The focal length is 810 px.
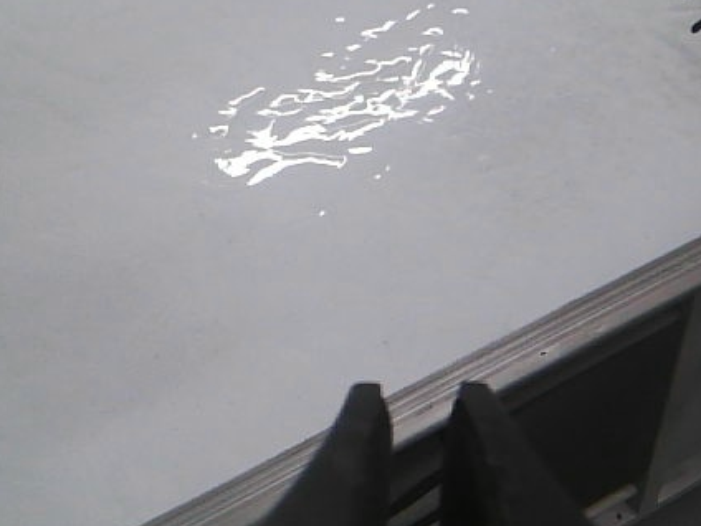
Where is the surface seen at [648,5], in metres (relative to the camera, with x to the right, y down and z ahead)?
(0.116, -0.100, 0.306)

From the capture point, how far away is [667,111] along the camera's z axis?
31.6 cm

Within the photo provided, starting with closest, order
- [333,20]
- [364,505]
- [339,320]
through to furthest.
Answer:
[364,505] < [333,20] < [339,320]

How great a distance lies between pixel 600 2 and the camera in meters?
0.30

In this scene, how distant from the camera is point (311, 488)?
8.5cm

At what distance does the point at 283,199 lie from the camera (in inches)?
11.33

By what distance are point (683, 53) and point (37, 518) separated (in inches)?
11.42

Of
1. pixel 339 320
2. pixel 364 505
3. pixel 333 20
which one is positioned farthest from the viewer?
pixel 339 320

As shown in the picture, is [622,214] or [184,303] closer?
[184,303]

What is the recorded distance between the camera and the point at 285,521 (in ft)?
0.26

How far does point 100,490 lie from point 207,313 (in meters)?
0.07

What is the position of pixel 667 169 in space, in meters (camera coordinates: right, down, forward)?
(0.128, -0.038, 0.321)

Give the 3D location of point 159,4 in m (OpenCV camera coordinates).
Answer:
(-0.062, -0.084, 0.266)

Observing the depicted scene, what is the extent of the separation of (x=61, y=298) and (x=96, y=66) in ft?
0.25

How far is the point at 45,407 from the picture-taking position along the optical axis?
282 mm

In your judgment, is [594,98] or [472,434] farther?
[594,98]

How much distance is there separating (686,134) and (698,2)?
5.2 centimetres

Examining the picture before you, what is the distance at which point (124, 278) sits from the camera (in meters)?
0.28

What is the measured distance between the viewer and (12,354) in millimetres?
277

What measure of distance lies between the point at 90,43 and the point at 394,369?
0.15m

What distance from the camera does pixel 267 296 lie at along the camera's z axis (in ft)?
0.96

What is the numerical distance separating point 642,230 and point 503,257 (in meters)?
0.06

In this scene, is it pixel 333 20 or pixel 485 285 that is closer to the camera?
pixel 333 20
